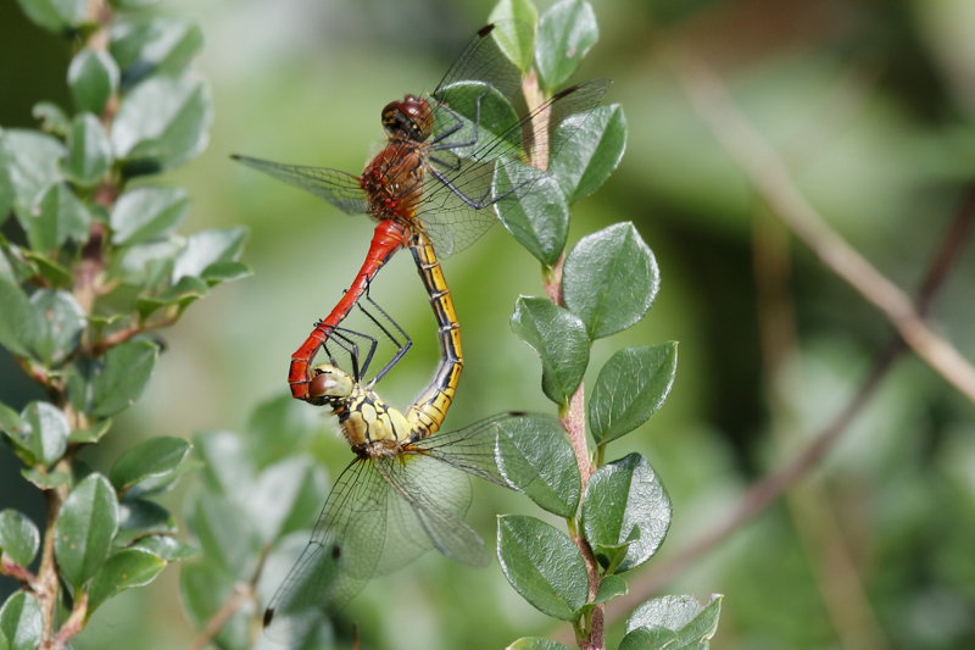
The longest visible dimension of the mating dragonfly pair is 75 millimeters.
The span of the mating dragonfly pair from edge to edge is 53 millimeters.
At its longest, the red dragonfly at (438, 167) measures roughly 55 millimeters.
